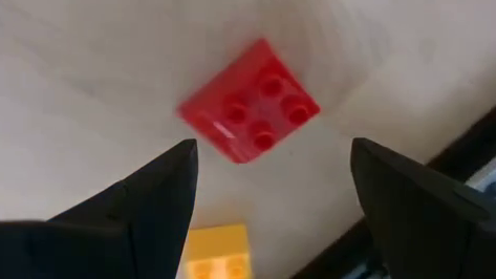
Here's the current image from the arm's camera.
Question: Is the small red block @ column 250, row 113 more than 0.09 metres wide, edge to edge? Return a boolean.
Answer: false

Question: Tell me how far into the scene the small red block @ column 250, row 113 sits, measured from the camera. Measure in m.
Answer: 0.135 metres

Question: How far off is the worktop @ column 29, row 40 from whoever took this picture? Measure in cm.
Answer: 12.4 centimetres

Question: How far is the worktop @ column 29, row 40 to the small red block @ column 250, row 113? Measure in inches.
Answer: 3.4 inches

